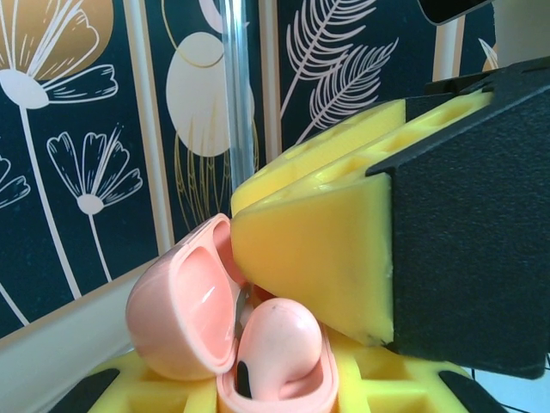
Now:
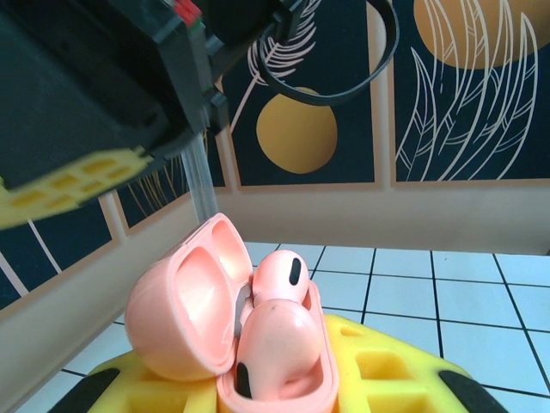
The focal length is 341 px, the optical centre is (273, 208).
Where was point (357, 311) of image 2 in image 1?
hidden
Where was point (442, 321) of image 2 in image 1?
hidden
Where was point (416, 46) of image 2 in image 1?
hidden
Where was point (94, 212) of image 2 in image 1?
[148, 228]
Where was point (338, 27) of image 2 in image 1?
[402, 86]
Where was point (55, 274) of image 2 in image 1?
[106, 282]
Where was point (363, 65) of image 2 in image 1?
hidden
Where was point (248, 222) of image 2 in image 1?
hidden
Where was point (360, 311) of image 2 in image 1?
hidden
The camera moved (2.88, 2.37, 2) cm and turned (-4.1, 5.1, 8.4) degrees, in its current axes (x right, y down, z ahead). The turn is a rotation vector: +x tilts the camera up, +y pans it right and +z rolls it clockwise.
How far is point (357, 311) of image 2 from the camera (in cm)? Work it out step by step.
In image 1: hidden, so can't triangulate
Estimated depth ≈ 50.7 cm
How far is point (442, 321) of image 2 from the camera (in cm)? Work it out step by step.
In image 1: hidden, so can't triangulate
Estimated depth ≈ 46.2 cm
